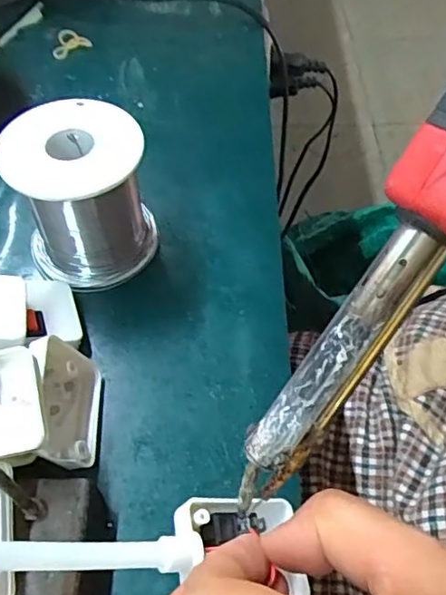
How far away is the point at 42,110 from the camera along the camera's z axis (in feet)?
0.884

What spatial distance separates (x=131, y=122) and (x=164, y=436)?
0.475 ft

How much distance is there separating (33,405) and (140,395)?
0.064 meters

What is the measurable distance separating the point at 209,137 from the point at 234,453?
0.210 metres

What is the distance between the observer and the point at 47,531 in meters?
0.202

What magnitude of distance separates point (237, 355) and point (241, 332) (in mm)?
13

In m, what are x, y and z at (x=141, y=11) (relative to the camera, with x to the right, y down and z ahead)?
(-0.061, -0.215, 0.430)

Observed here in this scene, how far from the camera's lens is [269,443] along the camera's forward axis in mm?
171

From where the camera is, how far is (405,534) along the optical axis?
157mm

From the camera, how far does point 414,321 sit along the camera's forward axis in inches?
15.37

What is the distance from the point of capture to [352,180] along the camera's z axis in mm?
1427

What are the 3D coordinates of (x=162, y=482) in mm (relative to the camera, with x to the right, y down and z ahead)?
(-25, 77, 234)

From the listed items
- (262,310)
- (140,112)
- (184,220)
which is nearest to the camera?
(262,310)

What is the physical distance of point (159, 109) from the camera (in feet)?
1.242

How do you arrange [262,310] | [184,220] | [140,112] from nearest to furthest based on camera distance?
[262,310], [184,220], [140,112]

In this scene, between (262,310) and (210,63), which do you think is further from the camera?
(210,63)

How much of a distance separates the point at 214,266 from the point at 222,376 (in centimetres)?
6.6

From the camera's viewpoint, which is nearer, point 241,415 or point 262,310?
point 241,415

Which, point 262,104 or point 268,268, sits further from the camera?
point 262,104

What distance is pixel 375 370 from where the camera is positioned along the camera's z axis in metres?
0.384

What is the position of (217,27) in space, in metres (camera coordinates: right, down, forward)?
(-0.004, -0.200, 0.424)

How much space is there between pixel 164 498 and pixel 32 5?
0.392 m

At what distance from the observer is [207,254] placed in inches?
12.04
